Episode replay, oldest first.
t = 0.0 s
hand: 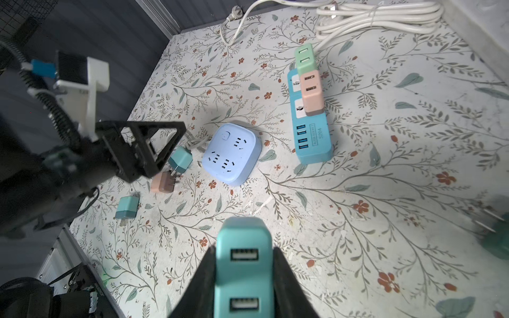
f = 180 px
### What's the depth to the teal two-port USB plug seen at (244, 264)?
78 mm

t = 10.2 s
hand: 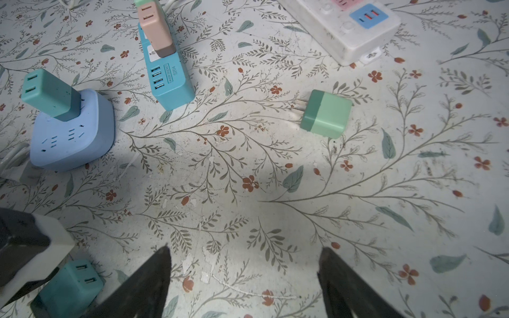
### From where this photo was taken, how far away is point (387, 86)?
224 mm

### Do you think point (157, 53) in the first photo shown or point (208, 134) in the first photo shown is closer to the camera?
Point (208, 134) in the first photo shown

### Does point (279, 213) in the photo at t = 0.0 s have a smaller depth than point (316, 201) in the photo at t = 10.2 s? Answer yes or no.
No

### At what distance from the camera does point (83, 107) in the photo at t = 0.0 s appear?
212 mm

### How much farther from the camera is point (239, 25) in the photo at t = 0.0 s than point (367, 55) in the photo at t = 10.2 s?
234 mm

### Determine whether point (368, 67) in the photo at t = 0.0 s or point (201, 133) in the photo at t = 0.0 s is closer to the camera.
Point (368, 67) in the photo at t = 0.0 s

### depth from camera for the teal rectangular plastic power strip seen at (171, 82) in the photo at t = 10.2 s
237 mm

